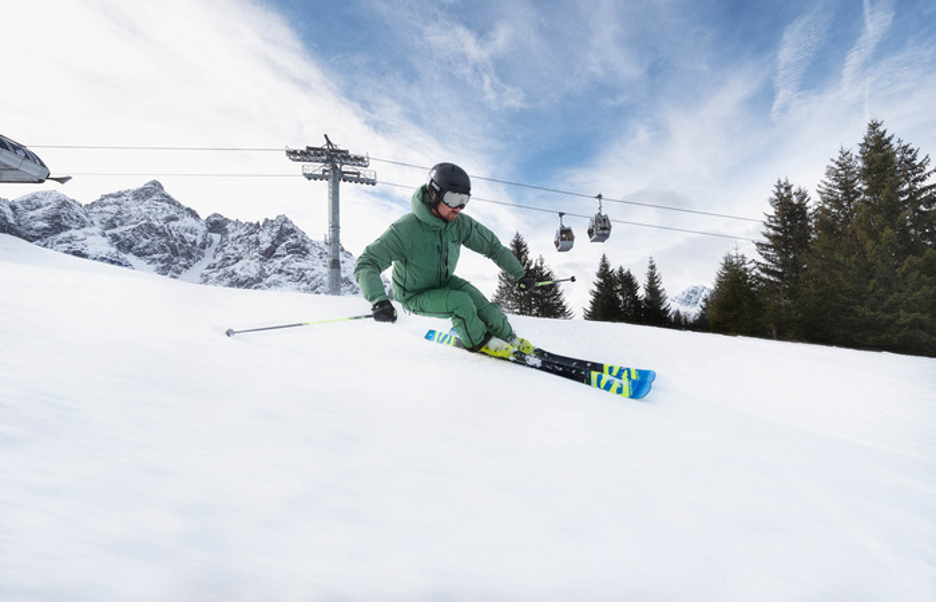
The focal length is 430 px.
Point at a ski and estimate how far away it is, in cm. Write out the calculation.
Position in the image: (559, 368)
Edge pixels: (425, 333), (647, 392)
Size in pixels = sqrt((647 - 425)^2 + (392 - 333)^2) = 230 px
Actual size: about 138.7 cm
Depth = focal length * actual size / size in pixels = 430 * 138.7 / 230 = 259.3 cm
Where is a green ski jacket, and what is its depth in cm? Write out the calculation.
Position in the image: (425, 253)
Edge pixels: (355, 268), (496, 237)
Size in pixels = sqrt((496 - 355)^2 + (268 - 237)^2) = 144 px
Actual size: about 93.5 cm
Depth = focal length * actual size / size in pixels = 430 * 93.5 / 144 = 279.2 cm
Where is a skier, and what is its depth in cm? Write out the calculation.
Position in the image: (436, 265)
Edge pixels: (412, 198), (498, 356)
Size in pixels = sqrt((498 - 412)^2 + (356 - 198)^2) = 180 px
Actual size: about 115.2 cm
Depth = focal length * actual size / size in pixels = 430 * 115.2 / 180 = 275.2 cm
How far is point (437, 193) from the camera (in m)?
2.64
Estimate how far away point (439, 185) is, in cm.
263.0
